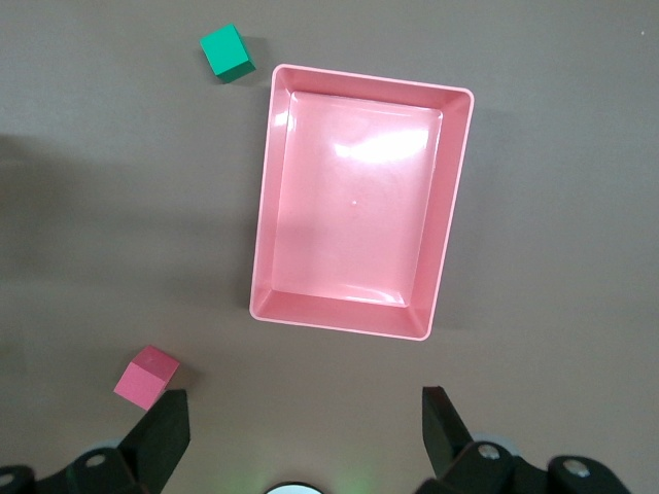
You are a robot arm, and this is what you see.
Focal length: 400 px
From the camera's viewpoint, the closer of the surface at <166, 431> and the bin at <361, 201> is the surface at <166, 431>.
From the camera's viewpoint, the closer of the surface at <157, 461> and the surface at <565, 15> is the surface at <157, 461>.
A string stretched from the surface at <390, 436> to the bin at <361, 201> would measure 40.2cm.
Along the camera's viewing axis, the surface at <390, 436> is 67.3cm out.
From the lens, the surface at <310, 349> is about 64.4cm away.
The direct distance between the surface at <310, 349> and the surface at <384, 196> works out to 27.1cm.
